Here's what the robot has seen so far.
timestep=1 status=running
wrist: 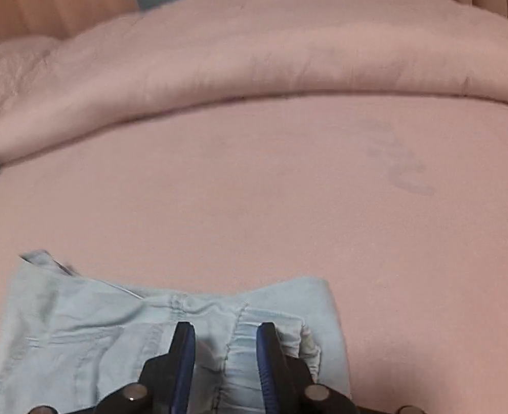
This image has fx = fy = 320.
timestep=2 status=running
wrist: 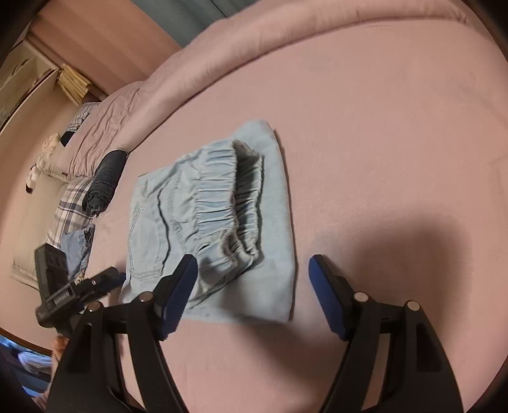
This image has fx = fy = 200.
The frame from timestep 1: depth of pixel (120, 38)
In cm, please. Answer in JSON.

{"value_cm": 70.6}

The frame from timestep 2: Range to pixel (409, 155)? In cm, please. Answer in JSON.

{"value_cm": 9.5}

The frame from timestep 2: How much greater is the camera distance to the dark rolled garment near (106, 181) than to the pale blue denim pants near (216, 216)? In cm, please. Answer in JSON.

{"value_cm": 34.9}

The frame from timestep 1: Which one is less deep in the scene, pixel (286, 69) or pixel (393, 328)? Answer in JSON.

{"value": "pixel (393, 328)"}

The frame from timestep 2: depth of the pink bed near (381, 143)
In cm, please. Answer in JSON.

{"value_cm": 11.0}

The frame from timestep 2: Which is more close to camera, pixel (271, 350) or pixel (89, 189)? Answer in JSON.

{"value": "pixel (271, 350)"}

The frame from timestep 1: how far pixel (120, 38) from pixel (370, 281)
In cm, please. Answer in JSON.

{"value_cm": 84.2}

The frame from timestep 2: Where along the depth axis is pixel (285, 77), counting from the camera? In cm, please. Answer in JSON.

{"value_cm": 21.5}

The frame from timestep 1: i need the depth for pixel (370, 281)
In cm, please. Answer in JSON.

{"value_cm": 17.2}

